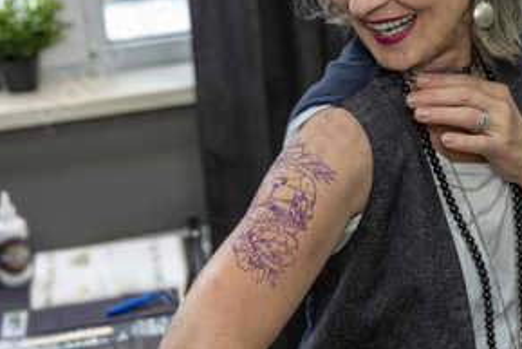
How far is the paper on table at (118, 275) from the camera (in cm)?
217.2
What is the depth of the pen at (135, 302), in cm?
200.5
